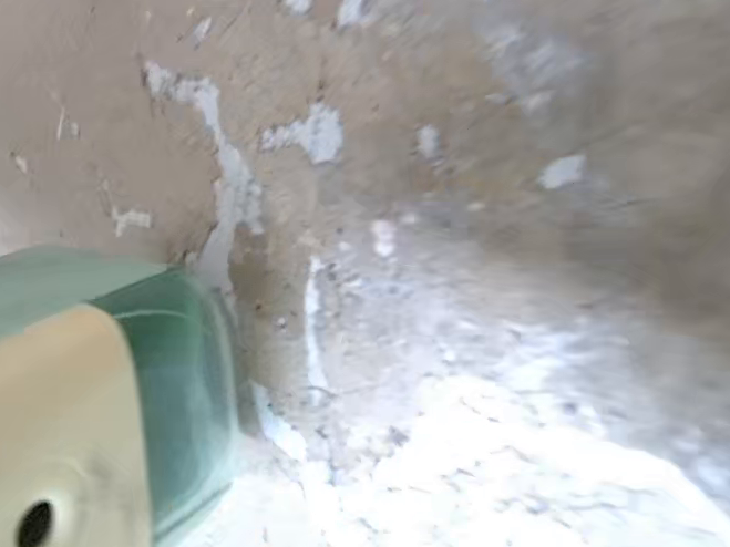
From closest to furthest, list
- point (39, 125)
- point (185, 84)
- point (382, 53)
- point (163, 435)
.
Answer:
point (163, 435), point (382, 53), point (185, 84), point (39, 125)

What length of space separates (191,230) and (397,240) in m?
0.060

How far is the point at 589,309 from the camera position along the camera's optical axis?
0.514ft

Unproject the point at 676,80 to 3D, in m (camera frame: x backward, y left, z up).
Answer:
(-0.145, -0.053, 0.033)

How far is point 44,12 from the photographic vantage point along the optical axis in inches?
8.57

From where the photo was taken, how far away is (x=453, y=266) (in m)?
0.167

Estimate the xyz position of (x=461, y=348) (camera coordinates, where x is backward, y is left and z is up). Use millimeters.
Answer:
(-169, -18, -14)

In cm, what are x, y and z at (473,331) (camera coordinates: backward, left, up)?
(-16.7, -2.1, -1.0)

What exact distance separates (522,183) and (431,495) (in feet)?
0.217

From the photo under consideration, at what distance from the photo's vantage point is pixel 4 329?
0.431 feet

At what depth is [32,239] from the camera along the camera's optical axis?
0.231 metres

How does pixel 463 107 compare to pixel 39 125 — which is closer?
pixel 463 107

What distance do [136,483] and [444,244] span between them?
0.257ft

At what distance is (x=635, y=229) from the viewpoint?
15.1 centimetres

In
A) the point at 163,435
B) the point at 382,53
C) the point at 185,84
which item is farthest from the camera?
the point at 185,84

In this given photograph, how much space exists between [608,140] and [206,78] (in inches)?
3.85

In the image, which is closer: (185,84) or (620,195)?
(620,195)

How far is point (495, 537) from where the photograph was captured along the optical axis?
0.171 meters

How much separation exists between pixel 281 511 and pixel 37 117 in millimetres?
135

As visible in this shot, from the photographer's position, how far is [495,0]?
156 mm

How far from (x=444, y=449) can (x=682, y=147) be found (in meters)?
0.073

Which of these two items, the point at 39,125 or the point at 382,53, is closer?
the point at 382,53

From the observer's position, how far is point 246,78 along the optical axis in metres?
0.186
